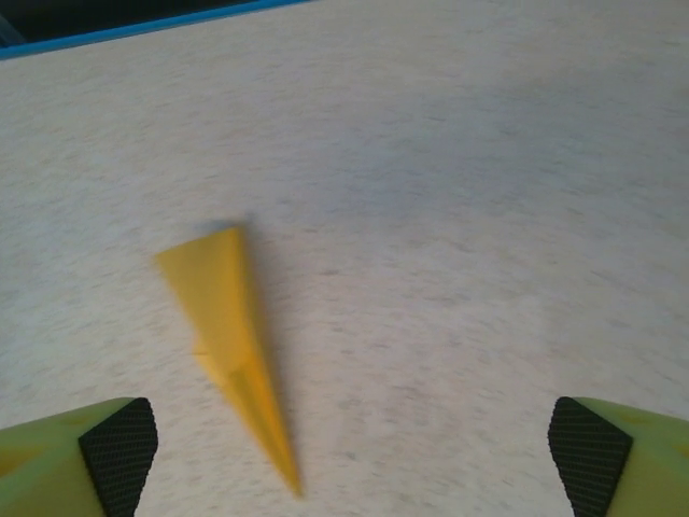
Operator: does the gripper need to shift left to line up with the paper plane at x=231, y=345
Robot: yep
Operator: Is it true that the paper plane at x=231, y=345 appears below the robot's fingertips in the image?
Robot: nope
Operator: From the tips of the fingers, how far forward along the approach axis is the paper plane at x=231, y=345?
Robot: about 15.6cm
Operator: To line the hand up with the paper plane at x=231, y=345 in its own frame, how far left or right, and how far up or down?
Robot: 7.7cm to the left / 9.9cm down
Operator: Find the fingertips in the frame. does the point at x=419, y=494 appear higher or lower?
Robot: lower
